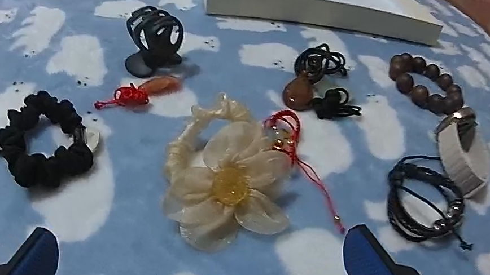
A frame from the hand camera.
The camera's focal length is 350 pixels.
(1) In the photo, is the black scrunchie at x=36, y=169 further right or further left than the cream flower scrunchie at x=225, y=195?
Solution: Left
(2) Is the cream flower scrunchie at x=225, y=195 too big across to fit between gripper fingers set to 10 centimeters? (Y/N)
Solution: N
